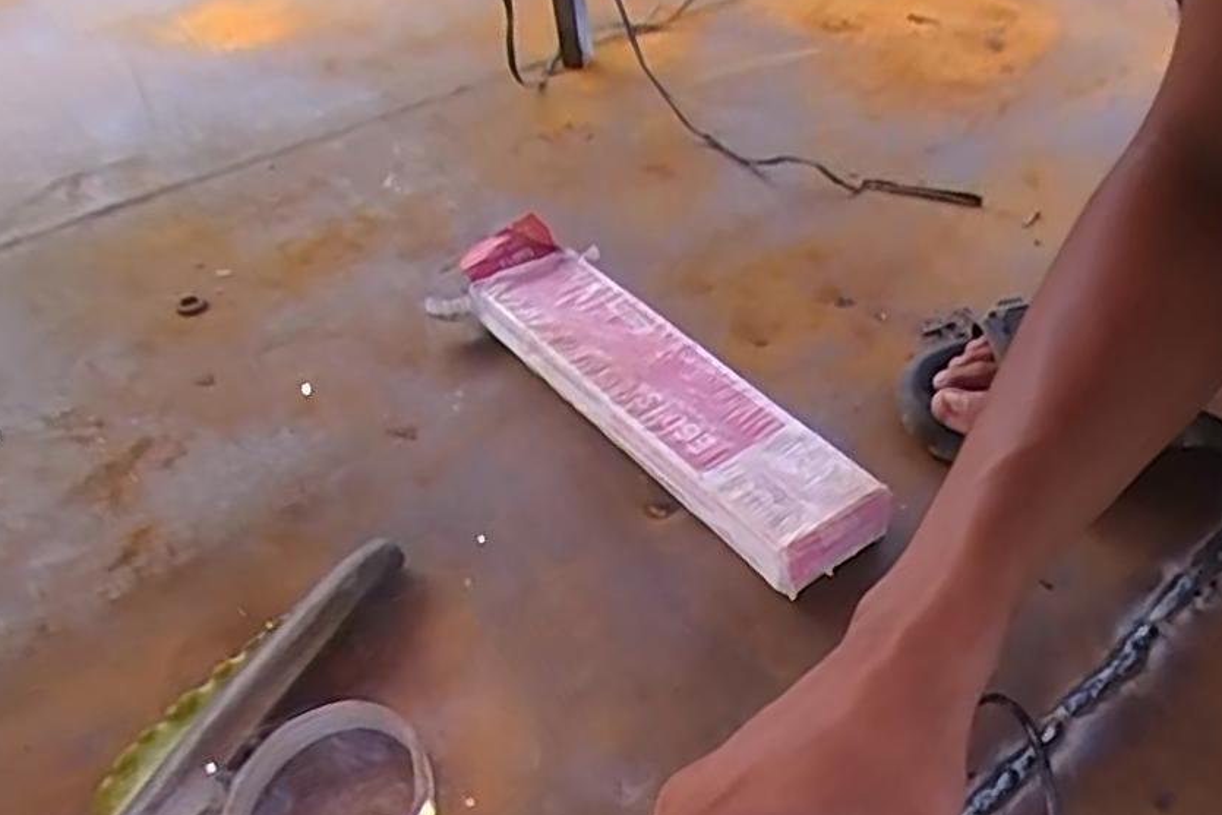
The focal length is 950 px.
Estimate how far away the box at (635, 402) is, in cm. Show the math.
Edge pixels: (471, 247), (853, 553)
Real span ~ 30.3 cm
Apparent span = sqrt((853 - 471)**2 + (553 - 247)**2) = 489 px
Depth = focal length * real span / apparent span = 950 * 30.3 / 489 = 58.9 cm
